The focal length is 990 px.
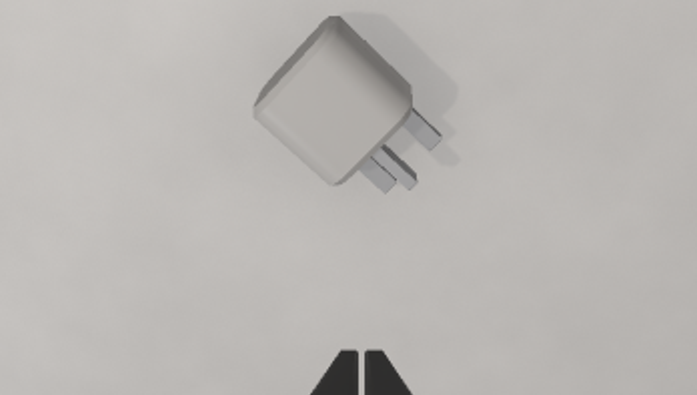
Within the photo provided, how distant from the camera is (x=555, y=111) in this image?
34.7 centimetres

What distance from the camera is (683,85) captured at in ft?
1.12

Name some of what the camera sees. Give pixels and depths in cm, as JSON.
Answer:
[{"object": "plug", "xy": [343, 109], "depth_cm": 31.4}]

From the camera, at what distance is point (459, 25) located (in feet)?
1.11

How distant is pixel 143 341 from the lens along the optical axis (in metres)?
0.39
